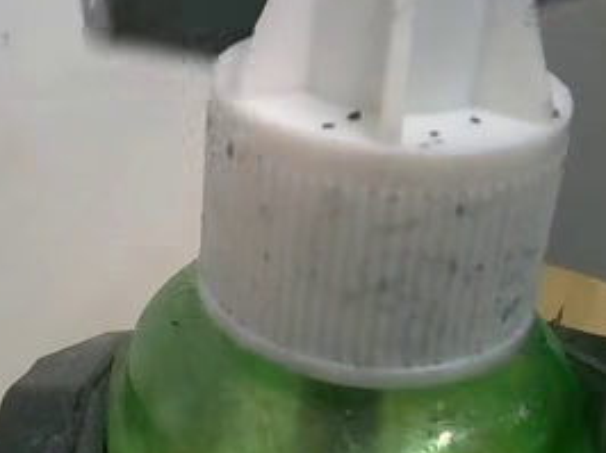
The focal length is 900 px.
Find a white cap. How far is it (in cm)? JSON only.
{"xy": [388, 112], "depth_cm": 5.8}
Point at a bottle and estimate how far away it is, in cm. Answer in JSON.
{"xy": [354, 440], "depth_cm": 6.2}
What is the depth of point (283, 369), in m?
0.063
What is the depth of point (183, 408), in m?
0.066
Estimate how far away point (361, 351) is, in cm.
6.1
